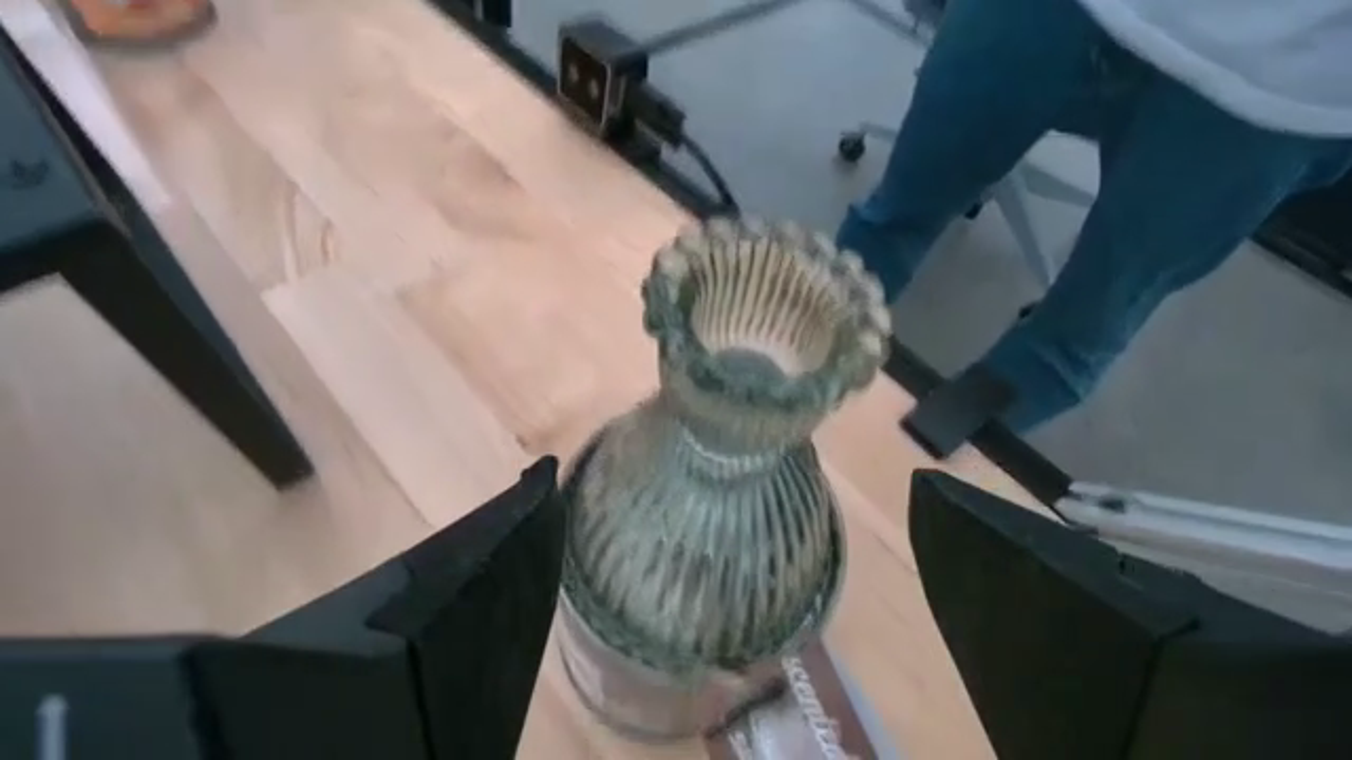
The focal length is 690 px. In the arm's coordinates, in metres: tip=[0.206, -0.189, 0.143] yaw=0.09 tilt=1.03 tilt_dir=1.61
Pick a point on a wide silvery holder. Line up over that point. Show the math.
Wide silvery holder: at (706, 530)
Spot straight below the gripper: (721, 584)
Error right in the image ≈ -0.003 m
Error up in the image ≈ 0.008 m
Image right, in the arm's axes = (cos(yaw), sin(yaw)) = (cos(0.09), sin(0.09)) = (0.996, 0.090)
Image up, in the arm's axes = (-sin(yaw), cos(yaw)) = (-0.090, 0.996)
Move = error right × image right + error up × image up = -0.003 × (0.996, 0.090) + 0.008 × (-0.090, 0.996) = (-0.004, 0.008) m
New position = tip + move = (0.206, -0.189) + (-0.004, 0.008) = (0.202, -0.181) m
Length of the move = √((-0.004)² + 0.008²) = 0.009 m
Lined up already (within 0.02 m)? 0.009 < 0.02, so yes
